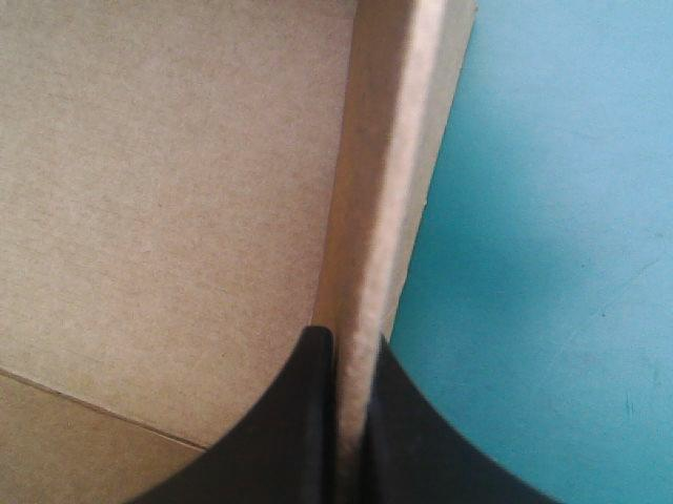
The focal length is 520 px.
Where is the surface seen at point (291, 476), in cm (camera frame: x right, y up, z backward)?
(-0.5, -3.0, -6.4)

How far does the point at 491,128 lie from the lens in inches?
6.40

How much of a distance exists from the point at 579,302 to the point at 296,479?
0.130 meters

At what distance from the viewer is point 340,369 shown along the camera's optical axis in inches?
3.73

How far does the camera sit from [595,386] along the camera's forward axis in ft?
0.549

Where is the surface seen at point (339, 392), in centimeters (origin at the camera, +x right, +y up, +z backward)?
(0.1, -3.0, -9.3)

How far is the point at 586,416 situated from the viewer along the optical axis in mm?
170

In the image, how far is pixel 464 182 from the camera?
0.548 ft

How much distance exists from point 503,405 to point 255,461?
0.131 meters

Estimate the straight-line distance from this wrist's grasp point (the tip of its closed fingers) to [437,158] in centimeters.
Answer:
7.8

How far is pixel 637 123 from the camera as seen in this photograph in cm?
15.2

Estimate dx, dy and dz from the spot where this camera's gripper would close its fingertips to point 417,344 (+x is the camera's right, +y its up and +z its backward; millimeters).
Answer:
(27, -8, -57)

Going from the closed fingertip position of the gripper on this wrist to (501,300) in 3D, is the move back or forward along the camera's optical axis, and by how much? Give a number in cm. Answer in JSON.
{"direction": "forward", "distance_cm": 4.8}

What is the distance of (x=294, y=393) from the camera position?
3.46 inches

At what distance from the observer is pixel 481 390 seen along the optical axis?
0.177 metres

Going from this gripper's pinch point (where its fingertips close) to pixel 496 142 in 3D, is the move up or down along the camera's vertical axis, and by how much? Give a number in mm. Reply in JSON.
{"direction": "up", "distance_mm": 59}

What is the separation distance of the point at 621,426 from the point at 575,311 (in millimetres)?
40

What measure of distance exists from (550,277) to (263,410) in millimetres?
115

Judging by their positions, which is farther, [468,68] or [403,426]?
[468,68]

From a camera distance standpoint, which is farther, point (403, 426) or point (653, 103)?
point (653, 103)

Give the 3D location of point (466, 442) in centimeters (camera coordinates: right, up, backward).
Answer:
(1.9, -3.1, -7.5)

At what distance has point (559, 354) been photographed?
168 mm

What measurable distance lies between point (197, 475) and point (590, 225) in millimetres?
138

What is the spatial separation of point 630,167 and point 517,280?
0.154 ft
